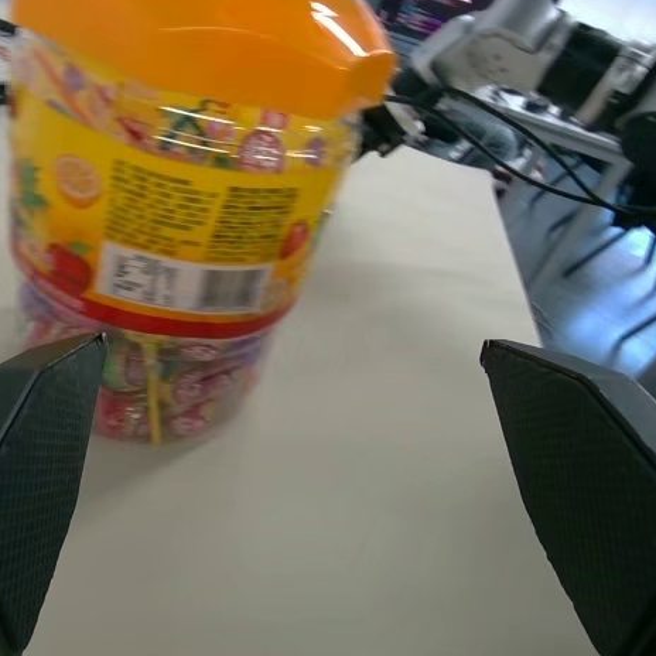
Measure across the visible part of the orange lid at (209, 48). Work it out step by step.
Real size ≈ 10.1 cm
Edge pixels: (68, 48), (389, 48)
Apparent size = 389 - 68 = 321 px
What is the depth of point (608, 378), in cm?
7.4
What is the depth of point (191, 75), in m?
0.160
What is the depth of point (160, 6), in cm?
15.5
